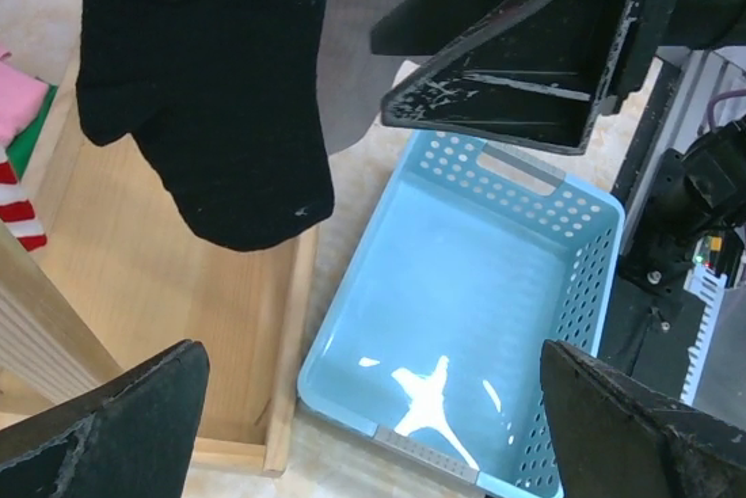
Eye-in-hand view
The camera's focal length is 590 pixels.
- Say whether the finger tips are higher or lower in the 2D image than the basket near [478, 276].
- The finger tips are lower in the 2D image.
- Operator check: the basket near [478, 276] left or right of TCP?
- Right, judging by the image.
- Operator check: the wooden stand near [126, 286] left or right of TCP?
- Left, judging by the image.
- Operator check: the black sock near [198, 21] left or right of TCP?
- Left, judging by the image.
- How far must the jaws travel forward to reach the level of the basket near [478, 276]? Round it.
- The basket near [478, 276] is 29 cm ahead.
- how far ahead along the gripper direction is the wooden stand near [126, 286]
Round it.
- Approx. 23 cm.
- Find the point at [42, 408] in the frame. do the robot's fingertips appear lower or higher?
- In the frame, the robot's fingertips appear higher than the point at [42, 408].
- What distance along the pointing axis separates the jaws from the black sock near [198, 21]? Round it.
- Something like 12 cm.
